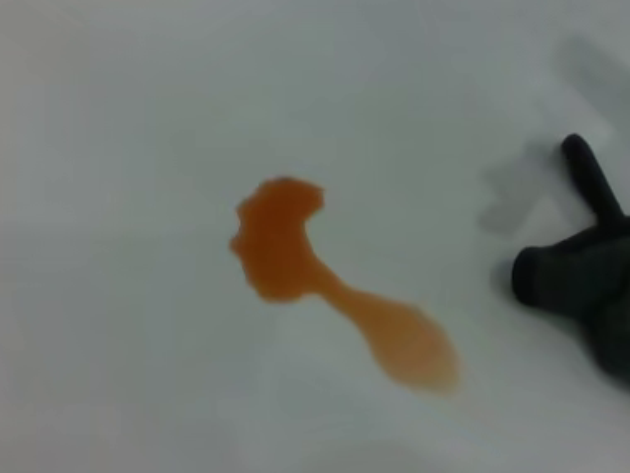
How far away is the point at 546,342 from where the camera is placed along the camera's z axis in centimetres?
36.9

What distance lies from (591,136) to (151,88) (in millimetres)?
213

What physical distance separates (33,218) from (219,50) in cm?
12.3

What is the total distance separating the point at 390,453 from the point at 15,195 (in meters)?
0.140

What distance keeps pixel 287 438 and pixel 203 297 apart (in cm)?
5.3

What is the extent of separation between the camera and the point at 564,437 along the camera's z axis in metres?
0.341

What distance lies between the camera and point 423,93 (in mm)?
438

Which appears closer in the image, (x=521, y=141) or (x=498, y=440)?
(x=498, y=440)

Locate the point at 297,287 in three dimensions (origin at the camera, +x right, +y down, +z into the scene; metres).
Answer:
(-0.006, 0.017, 0.334)

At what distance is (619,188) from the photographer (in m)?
0.453

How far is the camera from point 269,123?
0.382 metres

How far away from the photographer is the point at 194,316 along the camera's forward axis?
12.15 inches

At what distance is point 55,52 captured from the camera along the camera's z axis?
358 mm

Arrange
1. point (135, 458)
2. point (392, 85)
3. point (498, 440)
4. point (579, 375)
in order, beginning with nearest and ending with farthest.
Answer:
point (135, 458), point (498, 440), point (579, 375), point (392, 85)

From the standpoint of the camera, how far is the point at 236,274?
12.87 inches

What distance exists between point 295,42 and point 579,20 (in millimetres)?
189

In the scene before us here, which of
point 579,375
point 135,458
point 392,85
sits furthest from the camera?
point 392,85

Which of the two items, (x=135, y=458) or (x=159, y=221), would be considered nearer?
(x=135, y=458)

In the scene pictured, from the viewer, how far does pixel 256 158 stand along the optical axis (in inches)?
14.44

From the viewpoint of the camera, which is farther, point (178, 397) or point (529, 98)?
point (529, 98)

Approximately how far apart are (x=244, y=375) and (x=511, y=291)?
123 millimetres

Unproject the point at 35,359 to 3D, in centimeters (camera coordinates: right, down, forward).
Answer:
(-7.7, 3.4, 27.6)

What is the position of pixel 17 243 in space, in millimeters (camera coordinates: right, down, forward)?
(-88, 2, 299)
